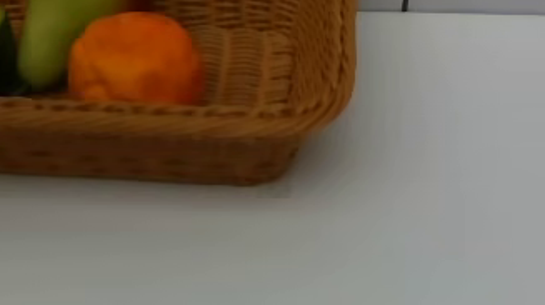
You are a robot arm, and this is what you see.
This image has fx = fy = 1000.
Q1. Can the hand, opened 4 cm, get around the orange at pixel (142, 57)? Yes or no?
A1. no

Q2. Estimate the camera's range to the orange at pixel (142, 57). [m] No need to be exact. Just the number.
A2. 0.53

